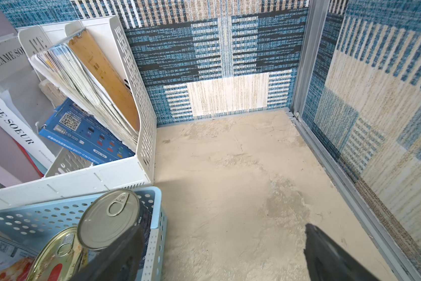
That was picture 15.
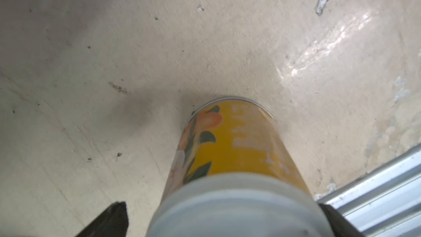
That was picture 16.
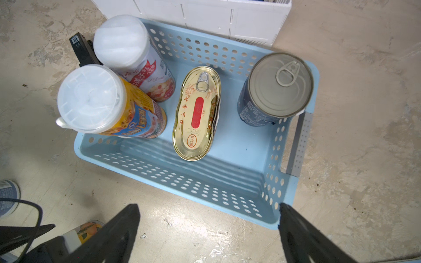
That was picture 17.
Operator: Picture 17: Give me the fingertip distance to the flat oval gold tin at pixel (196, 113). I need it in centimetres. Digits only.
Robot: 17
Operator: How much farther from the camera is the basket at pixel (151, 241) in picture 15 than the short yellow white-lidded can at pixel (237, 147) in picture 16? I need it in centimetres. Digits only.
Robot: 14
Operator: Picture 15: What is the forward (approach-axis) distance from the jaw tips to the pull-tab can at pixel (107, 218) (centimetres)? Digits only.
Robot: 9
